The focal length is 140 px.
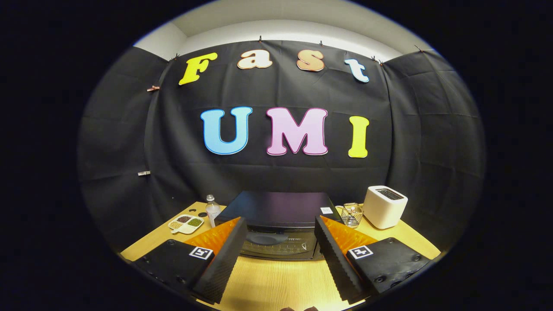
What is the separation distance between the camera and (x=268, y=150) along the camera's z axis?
79.2 cm

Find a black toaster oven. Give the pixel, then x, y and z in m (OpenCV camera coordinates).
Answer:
(276, 216), at (-0.010, 0.157, 0.328)

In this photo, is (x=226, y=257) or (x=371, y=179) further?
(x=371, y=179)

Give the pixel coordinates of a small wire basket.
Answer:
[352, 215]

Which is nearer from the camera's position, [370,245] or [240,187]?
[370,245]

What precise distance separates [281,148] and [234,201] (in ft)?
1.540

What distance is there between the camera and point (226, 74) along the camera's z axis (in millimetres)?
719

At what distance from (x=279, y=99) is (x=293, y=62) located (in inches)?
14.69

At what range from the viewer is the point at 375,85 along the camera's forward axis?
2.561 feet

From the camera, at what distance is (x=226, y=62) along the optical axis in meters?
0.705

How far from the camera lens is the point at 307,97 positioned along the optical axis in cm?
77.3

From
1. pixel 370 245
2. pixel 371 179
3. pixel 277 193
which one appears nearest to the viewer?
pixel 370 245

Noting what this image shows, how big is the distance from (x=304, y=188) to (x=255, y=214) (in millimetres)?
530

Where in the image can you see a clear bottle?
(212, 210)

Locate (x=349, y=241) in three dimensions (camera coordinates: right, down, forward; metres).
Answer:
(0.052, 0.070, 0.081)

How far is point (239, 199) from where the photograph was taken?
16.72 inches

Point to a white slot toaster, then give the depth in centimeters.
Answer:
(384, 206), 41.7 centimeters

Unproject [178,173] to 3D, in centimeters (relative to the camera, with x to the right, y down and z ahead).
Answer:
(-65.6, 9.3, 73.8)

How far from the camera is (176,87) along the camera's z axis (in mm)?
693

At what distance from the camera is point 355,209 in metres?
0.507

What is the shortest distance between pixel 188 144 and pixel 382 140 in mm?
1313
